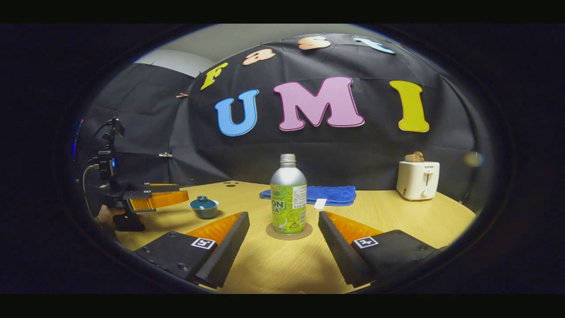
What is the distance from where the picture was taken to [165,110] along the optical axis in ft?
2.034

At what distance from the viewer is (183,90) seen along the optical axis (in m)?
0.712

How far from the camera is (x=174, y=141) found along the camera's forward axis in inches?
29.83

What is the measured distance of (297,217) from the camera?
0.248 m

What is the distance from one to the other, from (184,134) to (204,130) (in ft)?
0.512

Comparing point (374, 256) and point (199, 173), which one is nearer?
point (374, 256)

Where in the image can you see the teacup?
(203, 207)

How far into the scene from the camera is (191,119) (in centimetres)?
78.6

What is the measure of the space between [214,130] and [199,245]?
2.816 ft

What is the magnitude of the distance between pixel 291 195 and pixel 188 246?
191mm

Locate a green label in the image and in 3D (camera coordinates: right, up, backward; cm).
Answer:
(288,199), at (1.7, -5.1, -24.2)

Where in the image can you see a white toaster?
[418,179]

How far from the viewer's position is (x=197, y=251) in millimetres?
65

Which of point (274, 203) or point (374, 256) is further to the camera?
point (274, 203)

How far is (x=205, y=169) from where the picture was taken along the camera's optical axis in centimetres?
82.6

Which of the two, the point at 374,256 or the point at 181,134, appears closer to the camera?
the point at 374,256

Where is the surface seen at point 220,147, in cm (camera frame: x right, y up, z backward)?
(-34.4, 17.0, -78.9)

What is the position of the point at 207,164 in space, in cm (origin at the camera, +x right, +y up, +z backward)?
(-44.8, 5.7, -83.0)

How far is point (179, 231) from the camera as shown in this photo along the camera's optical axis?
23.6cm

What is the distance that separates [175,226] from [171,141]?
78.1 cm

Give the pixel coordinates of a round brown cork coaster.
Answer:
[289, 236]
